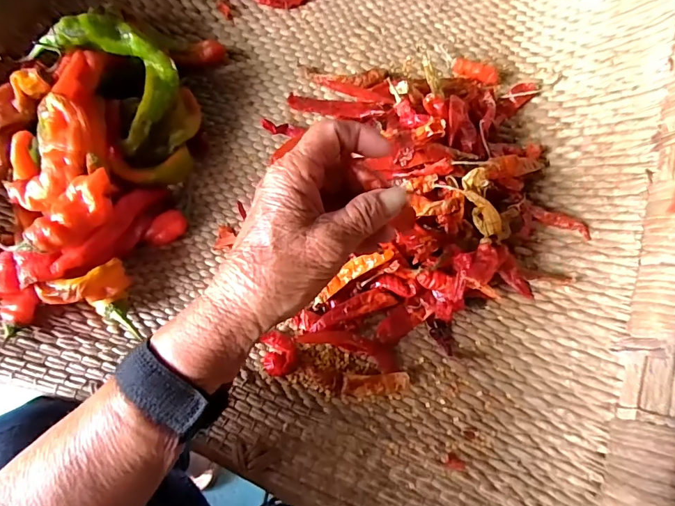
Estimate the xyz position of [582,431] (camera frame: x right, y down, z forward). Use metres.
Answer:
(0.175, 0.128, 0.294)

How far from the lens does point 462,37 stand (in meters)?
0.453

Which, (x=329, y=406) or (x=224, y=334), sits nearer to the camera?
(x=224, y=334)

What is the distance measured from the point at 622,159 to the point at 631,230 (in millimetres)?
66

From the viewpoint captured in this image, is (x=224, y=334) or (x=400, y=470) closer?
(x=224, y=334)

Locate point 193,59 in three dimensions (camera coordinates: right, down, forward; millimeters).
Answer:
(-146, -195, 413)

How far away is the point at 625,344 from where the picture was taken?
11.52 inches

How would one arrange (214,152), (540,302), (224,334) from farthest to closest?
1. (214,152)
2. (540,302)
3. (224,334)

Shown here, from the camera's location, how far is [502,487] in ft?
0.955

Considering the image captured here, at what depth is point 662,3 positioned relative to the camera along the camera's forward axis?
367 millimetres

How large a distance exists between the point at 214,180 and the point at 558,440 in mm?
352

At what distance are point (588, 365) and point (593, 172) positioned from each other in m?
0.165

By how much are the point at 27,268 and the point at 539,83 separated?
481 mm

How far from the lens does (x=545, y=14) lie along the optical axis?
0.452 meters

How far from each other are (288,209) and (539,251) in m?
0.250

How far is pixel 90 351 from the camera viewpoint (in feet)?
1.016

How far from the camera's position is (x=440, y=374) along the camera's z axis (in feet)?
1.071

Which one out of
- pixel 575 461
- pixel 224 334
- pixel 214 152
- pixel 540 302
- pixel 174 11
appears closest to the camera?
pixel 224 334

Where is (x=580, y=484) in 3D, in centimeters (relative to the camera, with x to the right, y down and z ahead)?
(16.7, 15.9, 28.2)

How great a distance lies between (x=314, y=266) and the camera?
202mm

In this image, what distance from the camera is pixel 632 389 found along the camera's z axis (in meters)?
0.277

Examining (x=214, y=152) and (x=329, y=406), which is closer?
(x=329, y=406)

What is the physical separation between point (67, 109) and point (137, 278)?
138mm
